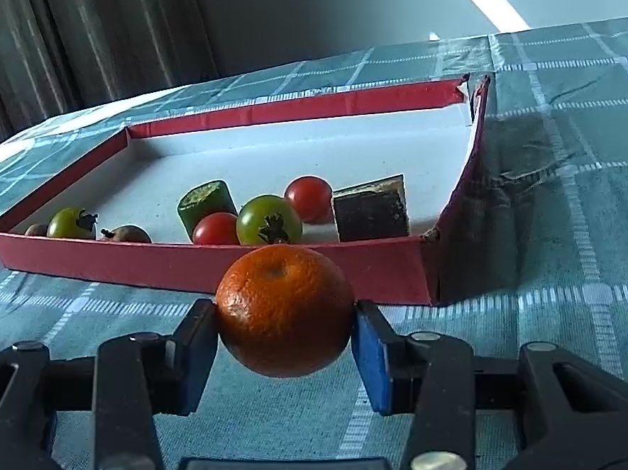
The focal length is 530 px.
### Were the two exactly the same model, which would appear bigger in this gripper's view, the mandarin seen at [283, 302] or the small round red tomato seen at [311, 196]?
the mandarin

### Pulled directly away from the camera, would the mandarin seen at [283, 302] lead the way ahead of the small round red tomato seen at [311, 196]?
no

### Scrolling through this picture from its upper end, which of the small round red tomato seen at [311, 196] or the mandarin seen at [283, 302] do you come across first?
the small round red tomato

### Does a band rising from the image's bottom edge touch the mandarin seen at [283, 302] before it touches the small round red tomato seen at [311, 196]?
yes

